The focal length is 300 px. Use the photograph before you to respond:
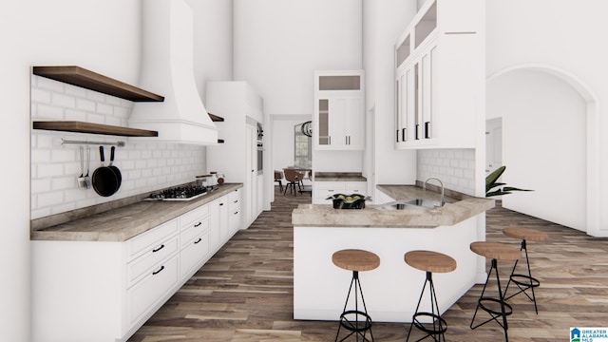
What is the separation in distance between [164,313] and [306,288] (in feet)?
4.09

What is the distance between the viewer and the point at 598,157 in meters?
4.64

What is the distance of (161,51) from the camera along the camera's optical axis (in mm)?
3191

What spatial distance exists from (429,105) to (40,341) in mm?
3736

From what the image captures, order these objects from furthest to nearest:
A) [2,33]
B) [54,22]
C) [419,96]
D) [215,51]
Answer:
[215,51] > [419,96] > [54,22] > [2,33]

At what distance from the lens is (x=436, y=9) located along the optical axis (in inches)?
114

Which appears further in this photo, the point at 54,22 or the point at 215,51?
the point at 215,51

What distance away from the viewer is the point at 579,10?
4480 millimetres

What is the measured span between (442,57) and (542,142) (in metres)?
4.51

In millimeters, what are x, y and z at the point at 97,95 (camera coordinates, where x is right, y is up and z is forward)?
(-1834, 670, 2641)

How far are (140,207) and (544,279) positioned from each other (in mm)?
4286

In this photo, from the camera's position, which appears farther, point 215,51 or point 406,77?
point 215,51

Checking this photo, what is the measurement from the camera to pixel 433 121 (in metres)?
3.02

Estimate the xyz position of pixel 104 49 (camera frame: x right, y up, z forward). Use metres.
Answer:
(-1.83, 1.11, 2.74)

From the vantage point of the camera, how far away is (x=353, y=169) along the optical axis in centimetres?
646

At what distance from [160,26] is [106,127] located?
1.53 m

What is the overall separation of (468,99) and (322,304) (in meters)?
2.32

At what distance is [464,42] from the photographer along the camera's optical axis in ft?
9.23

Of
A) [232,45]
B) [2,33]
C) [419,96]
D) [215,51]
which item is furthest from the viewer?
[232,45]

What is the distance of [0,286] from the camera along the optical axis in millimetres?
1818

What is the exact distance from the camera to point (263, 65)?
6.57 metres

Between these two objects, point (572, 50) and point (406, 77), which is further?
point (572, 50)

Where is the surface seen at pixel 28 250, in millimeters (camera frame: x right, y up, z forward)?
(-1842, -529, 1985)
